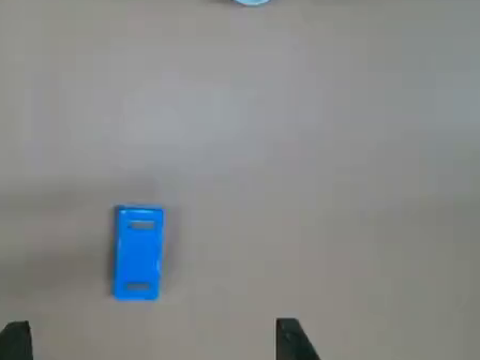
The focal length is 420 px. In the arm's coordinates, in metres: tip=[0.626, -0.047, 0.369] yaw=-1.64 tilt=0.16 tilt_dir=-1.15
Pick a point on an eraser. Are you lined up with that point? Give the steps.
Eraser: at (138, 251)
Going straight down, the gripper lands at: (134, 213)
Offset right in the image ≈ 0.005 m
Offset up in the image ≈ -0.043 m
Image right, in the arm's axes = (cos(yaw), sin(yaw)) = (cos(-1.64), sin(-1.64)) = (-0.069, -0.998)
Image up, in the arm's axes = (-sin(yaw), cos(yaw)) = (0.998, -0.069)
Move = offset right × image right + offset up × image up = 0.005 × (-0.069, -0.998) + (-0.043) × (0.998, -0.069) = (-0.043, -0.002) m
Goal = tip + move = (0.626, -0.047) + (-0.043, -0.002) = (0.583, -0.049) m
Length of the move = √((-0.043)² + (-0.002)²) = 0.043 m
Lined up (within 0.02 m)? 0.043 ≥ 0.02, so no
